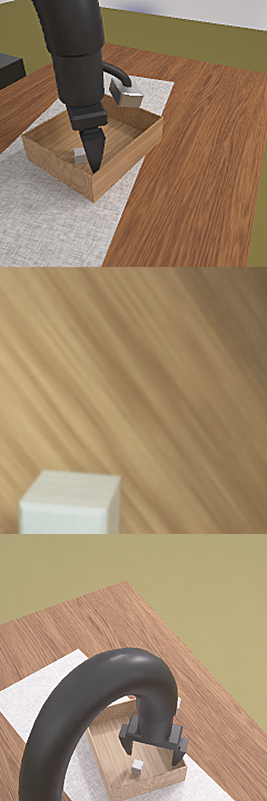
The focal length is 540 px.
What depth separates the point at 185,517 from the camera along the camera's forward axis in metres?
0.155

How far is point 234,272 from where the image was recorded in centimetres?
13.3

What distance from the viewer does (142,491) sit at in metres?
0.155

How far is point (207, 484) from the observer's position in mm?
151

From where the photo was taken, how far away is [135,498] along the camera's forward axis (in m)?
0.156

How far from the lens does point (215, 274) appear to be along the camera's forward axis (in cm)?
13.4
